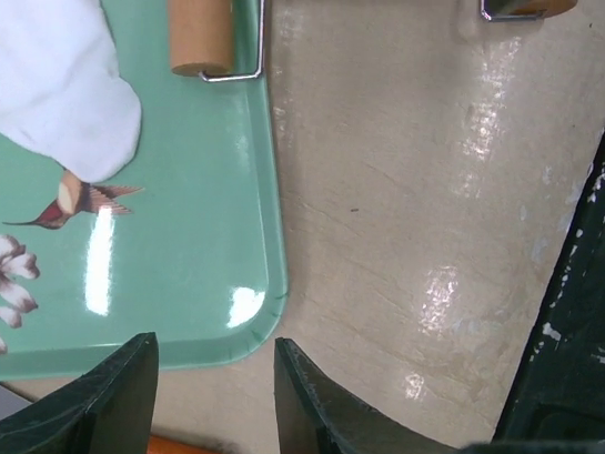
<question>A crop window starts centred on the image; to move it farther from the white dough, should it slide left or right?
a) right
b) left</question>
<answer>a)</answer>
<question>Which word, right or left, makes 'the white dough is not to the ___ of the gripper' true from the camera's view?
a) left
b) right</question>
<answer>b)</answer>
